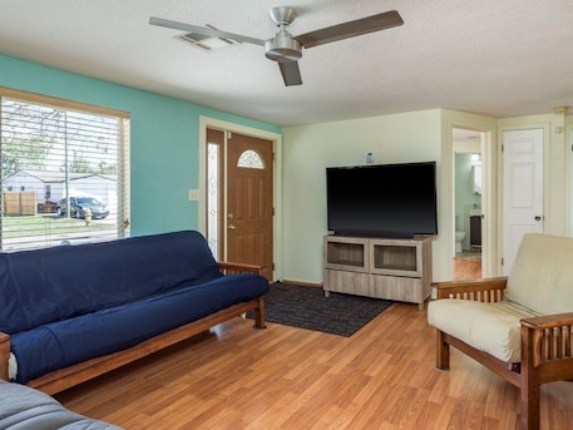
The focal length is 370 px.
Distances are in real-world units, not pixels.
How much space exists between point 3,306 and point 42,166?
1073 mm

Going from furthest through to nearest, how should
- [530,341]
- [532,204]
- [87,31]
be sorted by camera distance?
[532,204] > [87,31] > [530,341]

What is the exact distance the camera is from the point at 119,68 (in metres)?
2.91

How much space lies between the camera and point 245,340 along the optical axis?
3250 millimetres

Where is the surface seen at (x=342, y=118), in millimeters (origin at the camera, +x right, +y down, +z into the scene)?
(742, -1248, 4615)

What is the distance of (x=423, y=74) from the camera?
285 cm

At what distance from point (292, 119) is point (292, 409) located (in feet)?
11.4

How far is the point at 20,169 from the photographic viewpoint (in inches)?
112

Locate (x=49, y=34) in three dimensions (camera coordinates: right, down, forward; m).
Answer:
(-1.41, -1.10, 2.32)

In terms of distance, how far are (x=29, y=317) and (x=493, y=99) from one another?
4.30 meters

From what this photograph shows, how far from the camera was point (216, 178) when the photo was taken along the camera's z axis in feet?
14.6

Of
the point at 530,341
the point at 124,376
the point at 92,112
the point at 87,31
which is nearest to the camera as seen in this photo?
the point at 530,341

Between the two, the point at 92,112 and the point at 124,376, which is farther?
the point at 92,112

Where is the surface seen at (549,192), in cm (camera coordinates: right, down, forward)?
(324, -28, 420)

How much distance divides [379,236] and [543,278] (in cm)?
209

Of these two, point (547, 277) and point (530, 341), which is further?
point (547, 277)

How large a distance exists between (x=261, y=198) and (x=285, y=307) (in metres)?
1.58

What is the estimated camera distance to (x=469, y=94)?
3.41 m

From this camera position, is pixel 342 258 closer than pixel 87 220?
No

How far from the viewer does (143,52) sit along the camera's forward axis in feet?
8.42

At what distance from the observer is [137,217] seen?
3566 millimetres

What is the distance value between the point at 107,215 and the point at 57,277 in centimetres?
80

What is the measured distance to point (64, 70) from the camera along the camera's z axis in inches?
119
